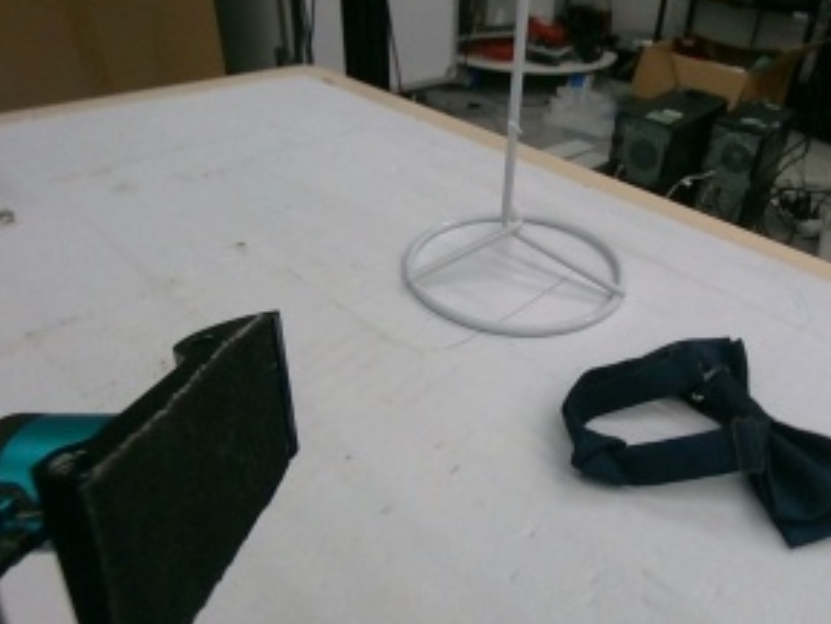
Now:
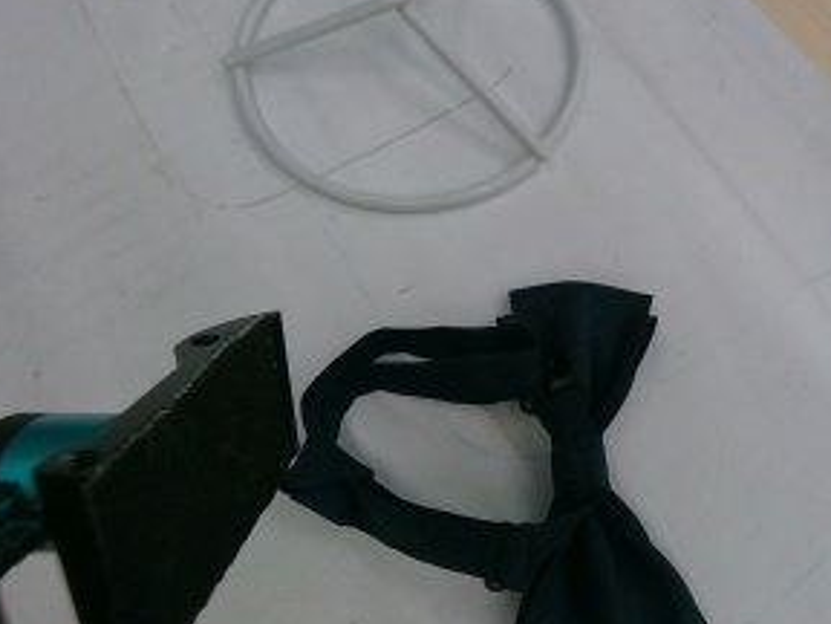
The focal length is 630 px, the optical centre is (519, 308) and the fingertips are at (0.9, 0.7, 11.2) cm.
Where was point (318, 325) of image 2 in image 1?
[533, 395]
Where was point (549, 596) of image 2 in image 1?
[777, 484]
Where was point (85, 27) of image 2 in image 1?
[298, 281]
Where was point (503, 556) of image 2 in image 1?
[745, 441]
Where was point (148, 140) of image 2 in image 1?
[368, 326]
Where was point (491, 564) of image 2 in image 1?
[738, 453]
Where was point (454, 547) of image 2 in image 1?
[707, 455]
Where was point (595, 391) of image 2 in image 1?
[733, 372]
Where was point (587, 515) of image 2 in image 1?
[770, 426]
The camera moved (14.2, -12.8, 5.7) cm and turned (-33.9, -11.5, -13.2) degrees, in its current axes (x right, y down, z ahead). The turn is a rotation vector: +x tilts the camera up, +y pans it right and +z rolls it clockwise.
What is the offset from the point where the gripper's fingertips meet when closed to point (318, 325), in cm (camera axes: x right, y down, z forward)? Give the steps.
Same point in image 1: (533, 395)
Lens distortion: small
Without the rotation = (533, 395) rotated by (33.9, 11.5, 13.2) degrees = (697, 18)
Parallax in x = 697 - 318 = 379 px
Pixels from centre = 697 - 519 = 178 px
Depth = (focal length × move right - pixels from centre × move ahead) / parallax = (630 × 14.2 - 178 × 5.7) / 379 = (8946 - 1014.6) / 379 = 7931.4 / 379 = 20.9 cm
Right of the camera = (x - centre x) × depth / focal length = (318 - 519) × 20.9 / 630 = -6.7 cm
Down from the camera = (y - centre y) × depth / focal length = (325 - 308) × 20.9 / 630 = 0.6 cm
Offset = (right, down, depth) - fingertips = (-6.7, 0.6, 20.9) - (0.9, 0.7, 11.2) = (-7.6, -0.1, 9.7) cm
Would closing now pinch that exact spot? no
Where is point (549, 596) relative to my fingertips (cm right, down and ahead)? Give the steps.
Same point in image 1: (777, 484)
Lens distortion: small
Without the rotation = (777, 484) rotated by (33.9, 11.5, 13.2) degrees = (928, 178)
Parallax in y = 178 - 596 = -418 px
Pixels from centre = 178 - 308 = -130 px
Depth = (focal length × move down - pixels from centre × move ahead) / parallax = (630 × (-12.8) - (-130) × 5.7) / (-418) = (-8064 - (-741)) / (-418) = -7323 / (-418) = 17.5 cm
Right of the camera = (x - centre x) × depth / focal length = (549 - 519) × 17.5 / 630 = 0.8 cm
Down from the camera = (y - centre y) × depth / focal length = (596 - 308) × 17.5 / 630 = 8.0 cm
Offset = (right, down, depth) - fingertips = (0.8, 8.0, 17.5) - (0.9, 0.7, 11.2) = (-0.1, 7.3, 6.3) cm
Would closing now pinch that exact spot? no
